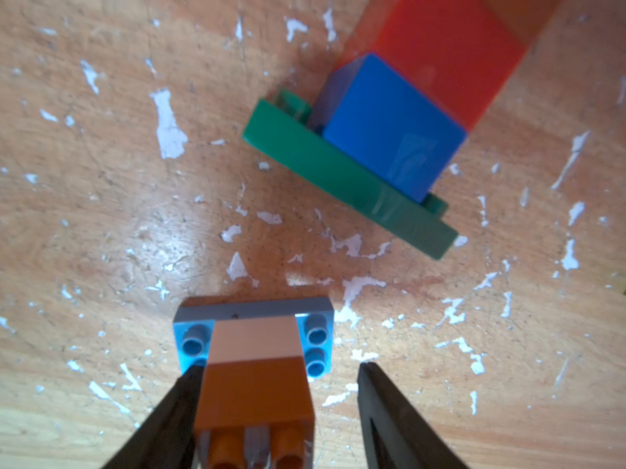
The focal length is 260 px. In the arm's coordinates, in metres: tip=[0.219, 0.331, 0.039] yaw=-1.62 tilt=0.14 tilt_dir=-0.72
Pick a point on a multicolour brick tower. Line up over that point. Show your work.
Multicolour brick tower: pixel (430, 59)
Going straight down, the gripper lands at: (279, 327)
Error right in the picture ~ 0.031 m
Error up in the picture ~ 0.093 m
Picture right, in the arm's axes = (cos(yaw), sin(yaw)) = (cos(-1.62), sin(-1.62)) = (-0.049, -0.999)
Picture up, in the arm's axes = (-sin(yaw), cos(yaw)) = (0.999, -0.049)
Move = error right * picture right + error up * picture up = 0.031 * (-0.049, -0.999) + 0.093 * (0.999, -0.049) = (0.091, -0.036) m
Target = tip + move = (0.219, 0.331) + (0.091, -0.036) = (0.310, 0.295) m
Length of the move = sqrt(0.091**2 + (-0.036)**2) = 0.098 m
Lined up before the move (within 0.02 m)? 0.098 >= 0.02, so no
